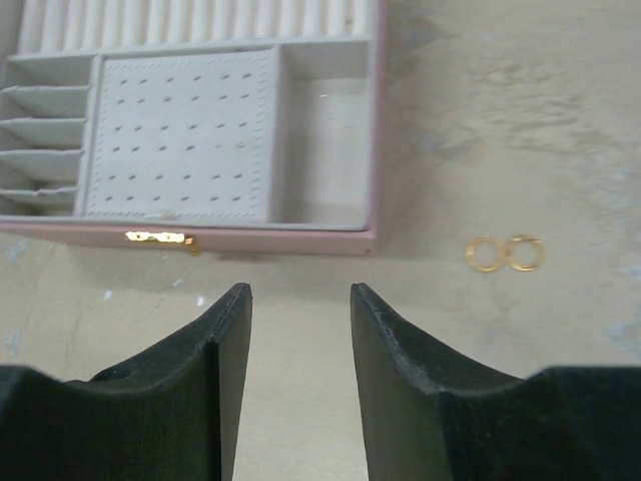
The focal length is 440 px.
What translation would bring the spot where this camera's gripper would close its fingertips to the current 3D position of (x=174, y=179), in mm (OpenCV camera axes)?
(-71, -50, 80)

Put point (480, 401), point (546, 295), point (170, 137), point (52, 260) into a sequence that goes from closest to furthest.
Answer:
1. point (480, 401)
2. point (170, 137)
3. point (546, 295)
4. point (52, 260)

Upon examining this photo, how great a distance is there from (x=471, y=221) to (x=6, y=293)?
0.34 metres

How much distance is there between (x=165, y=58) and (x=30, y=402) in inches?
9.69

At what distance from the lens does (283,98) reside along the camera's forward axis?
0.769 ft

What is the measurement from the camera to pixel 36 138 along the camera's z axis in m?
0.26

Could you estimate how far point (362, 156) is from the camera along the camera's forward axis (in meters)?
0.25

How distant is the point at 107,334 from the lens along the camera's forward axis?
0.30 m

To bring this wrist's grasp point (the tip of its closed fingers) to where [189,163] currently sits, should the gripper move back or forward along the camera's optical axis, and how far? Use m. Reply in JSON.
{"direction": "forward", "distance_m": 0.081}

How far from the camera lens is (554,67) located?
0.29m

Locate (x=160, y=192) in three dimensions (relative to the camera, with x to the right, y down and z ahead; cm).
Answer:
(-8.5, -2.5, 23.0)

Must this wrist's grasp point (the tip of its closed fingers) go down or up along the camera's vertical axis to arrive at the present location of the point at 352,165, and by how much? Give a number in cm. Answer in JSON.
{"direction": "up", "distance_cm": 6.0}

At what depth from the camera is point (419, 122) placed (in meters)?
0.29

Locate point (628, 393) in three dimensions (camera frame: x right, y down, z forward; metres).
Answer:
(0.023, 0.012, 0.033)

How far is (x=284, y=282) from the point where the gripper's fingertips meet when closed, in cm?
14.2

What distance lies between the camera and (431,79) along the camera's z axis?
0.973 feet

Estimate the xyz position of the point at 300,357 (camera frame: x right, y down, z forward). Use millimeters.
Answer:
(-13, 76, 281)

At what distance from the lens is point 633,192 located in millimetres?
269

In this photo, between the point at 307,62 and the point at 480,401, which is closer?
the point at 480,401

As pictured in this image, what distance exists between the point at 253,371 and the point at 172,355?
0.689 ft

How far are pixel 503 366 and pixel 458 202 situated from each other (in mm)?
104

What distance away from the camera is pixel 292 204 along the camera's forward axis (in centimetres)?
25.0

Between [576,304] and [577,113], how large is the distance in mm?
120

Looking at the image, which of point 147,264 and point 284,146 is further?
point 147,264

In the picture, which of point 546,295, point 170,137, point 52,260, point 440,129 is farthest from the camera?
point 52,260

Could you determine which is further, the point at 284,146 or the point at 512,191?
the point at 512,191

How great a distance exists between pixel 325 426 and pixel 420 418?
232 mm
